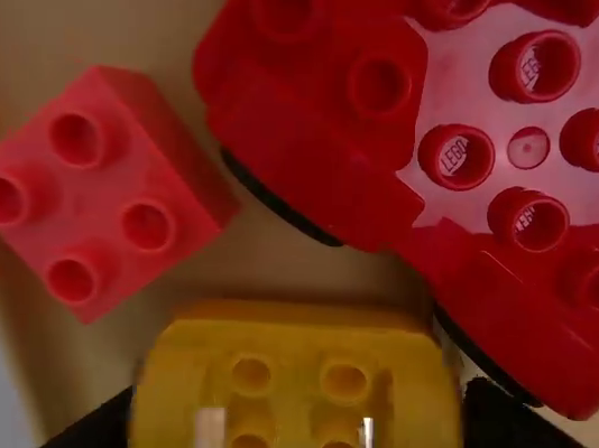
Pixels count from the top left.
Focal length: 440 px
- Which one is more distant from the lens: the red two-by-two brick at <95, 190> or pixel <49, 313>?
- Pixel <49, 313>
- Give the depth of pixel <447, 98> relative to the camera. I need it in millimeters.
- 67 mm
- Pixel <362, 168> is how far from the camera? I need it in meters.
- 0.063 m
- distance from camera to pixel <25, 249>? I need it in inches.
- 3.0 in
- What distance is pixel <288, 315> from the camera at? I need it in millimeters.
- 82 mm
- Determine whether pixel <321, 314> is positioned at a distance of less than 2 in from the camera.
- No
